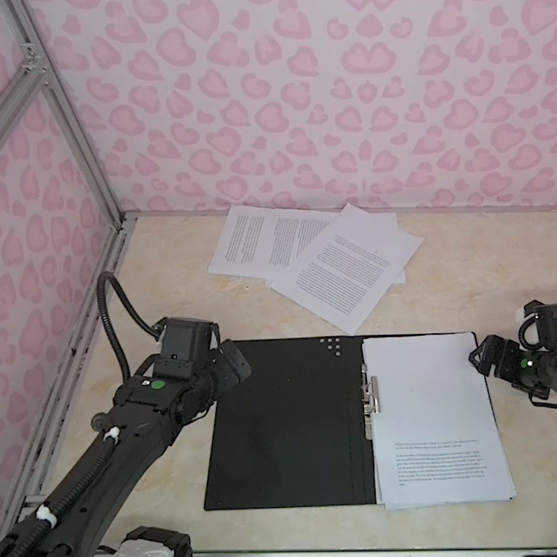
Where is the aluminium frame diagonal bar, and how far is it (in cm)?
(30, 76), 90.6 cm
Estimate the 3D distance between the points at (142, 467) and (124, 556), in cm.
13.9
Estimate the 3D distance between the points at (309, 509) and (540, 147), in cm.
85.8
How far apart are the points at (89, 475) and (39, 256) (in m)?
0.65
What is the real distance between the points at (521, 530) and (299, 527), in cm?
34.2
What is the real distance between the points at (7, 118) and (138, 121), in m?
0.28
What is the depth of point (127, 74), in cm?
100.5
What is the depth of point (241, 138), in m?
1.11
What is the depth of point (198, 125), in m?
1.09
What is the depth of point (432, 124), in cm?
109.3
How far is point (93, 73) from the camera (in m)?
1.00
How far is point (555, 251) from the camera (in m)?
1.16
